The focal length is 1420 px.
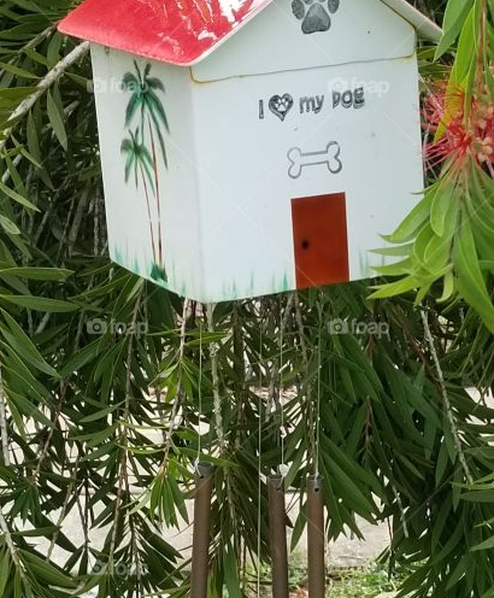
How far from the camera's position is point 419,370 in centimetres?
129

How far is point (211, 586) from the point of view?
3.86 ft

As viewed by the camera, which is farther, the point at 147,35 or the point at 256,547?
the point at 256,547

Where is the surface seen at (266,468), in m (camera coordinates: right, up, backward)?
(0.02, -0.15, -1.24)

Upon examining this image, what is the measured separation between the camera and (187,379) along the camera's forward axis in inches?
43.1

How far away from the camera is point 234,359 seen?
50.6 inches

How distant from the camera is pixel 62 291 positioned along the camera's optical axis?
1435mm

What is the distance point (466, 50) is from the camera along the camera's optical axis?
74 centimetres

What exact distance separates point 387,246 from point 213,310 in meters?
0.27

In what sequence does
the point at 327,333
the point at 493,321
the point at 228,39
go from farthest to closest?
the point at 327,333, the point at 228,39, the point at 493,321

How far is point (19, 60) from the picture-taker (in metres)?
1.34

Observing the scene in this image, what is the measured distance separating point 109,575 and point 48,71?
1.48ft

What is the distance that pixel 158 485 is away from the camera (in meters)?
1.11

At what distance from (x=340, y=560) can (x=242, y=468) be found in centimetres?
259

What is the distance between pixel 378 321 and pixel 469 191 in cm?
55

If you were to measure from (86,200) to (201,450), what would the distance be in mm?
388

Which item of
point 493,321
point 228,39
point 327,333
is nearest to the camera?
point 493,321

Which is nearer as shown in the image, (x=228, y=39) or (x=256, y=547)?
(x=228, y=39)

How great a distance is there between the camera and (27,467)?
1276mm

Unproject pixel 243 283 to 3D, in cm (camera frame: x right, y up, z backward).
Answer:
(0, 1, -98)

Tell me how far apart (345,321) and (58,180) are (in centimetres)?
43

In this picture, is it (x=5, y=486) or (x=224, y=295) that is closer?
(x=224, y=295)

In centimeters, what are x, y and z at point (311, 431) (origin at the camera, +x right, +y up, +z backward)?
(5, -11, -116)
